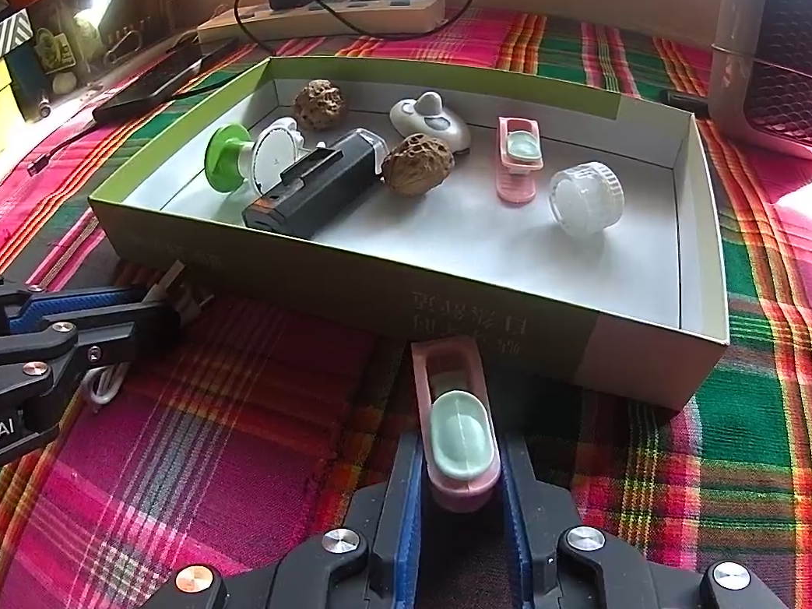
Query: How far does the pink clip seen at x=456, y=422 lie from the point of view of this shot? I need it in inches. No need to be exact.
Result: Approximately 4 in.
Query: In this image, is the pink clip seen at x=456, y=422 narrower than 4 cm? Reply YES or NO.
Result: YES.
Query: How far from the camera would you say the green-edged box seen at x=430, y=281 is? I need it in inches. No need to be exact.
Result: About 5 in.
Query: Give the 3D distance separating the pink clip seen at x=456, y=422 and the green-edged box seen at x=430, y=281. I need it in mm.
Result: Somewhere around 39 mm.
